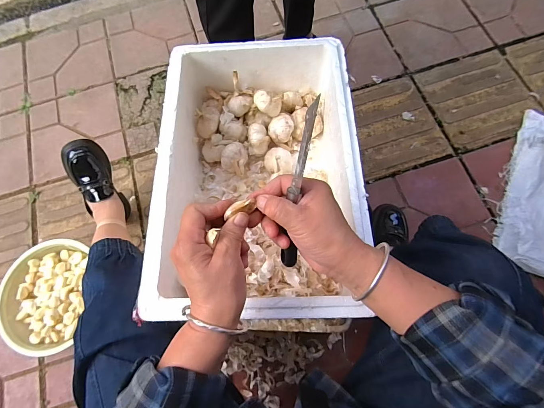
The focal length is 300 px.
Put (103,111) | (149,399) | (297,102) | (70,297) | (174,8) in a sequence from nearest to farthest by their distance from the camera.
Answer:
1. (149,399)
2. (297,102)
3. (70,297)
4. (103,111)
5. (174,8)

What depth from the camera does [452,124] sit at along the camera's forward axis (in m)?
0.907

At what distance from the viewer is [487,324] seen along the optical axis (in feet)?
0.837

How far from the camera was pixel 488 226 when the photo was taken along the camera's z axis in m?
0.814

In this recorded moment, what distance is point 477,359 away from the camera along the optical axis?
25.3cm

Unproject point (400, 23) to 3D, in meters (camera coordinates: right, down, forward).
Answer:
(0.440, -0.622, 1.033)

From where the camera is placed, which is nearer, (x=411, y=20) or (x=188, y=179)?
(x=188, y=179)

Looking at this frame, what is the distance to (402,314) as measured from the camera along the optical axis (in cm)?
27.7

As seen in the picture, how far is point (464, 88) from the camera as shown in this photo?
94.5cm

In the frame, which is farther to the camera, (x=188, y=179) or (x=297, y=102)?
(x=297, y=102)

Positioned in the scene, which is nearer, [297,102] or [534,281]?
[297,102]

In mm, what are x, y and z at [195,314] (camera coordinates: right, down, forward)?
(-67, 96, 262)

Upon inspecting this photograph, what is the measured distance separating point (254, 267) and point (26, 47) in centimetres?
125.3

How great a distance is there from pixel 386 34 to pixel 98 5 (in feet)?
3.499

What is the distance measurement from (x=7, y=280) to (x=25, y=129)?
517 mm

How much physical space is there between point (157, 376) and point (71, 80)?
1.109m

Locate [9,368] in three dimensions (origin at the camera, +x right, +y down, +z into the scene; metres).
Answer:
(-0.673, 0.423, 0.766)

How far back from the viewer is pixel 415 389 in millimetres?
350

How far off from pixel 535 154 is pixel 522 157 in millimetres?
29

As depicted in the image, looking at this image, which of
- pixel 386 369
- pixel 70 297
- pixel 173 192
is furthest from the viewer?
pixel 70 297

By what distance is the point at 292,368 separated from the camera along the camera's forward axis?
72.2 centimetres

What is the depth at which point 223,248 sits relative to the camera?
10.68 inches

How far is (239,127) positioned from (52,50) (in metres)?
0.964
